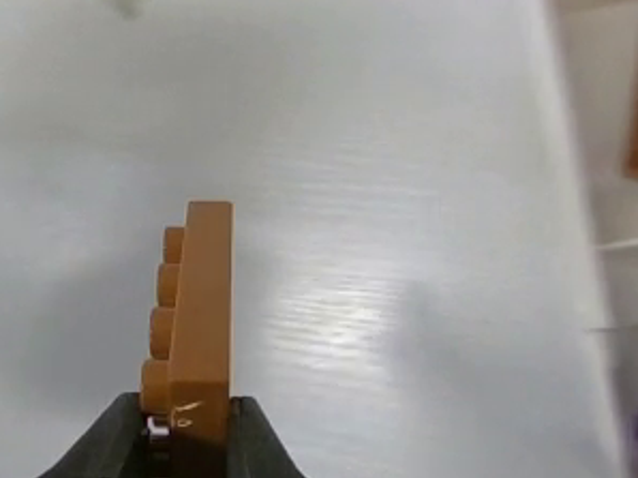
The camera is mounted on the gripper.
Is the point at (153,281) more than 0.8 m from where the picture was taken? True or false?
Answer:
False
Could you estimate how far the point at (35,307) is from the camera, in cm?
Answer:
Around 33.9 cm.
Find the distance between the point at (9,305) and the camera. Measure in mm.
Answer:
342 mm, roughly.
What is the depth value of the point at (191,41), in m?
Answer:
0.338 m from the camera.
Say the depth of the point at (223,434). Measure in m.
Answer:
About 0.127 m from the camera.
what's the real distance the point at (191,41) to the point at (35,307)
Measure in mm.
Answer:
Roughly 126 mm.
